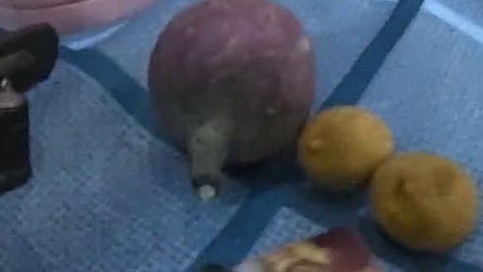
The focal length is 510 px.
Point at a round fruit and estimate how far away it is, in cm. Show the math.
Location: (342, 142)
Opposite edges: (312, 182), (371, 112)
Size in the image = sqrt((371 - 312)**2 + (182 - 112)**2) = 92 px
Actual size ~ 2.6 cm
Depth = focal length * actual size / size in the image = 510 * 2.6 / 92 = 14.4 cm
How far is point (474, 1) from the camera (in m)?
0.212
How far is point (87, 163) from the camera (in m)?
0.153
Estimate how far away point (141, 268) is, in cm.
13.4
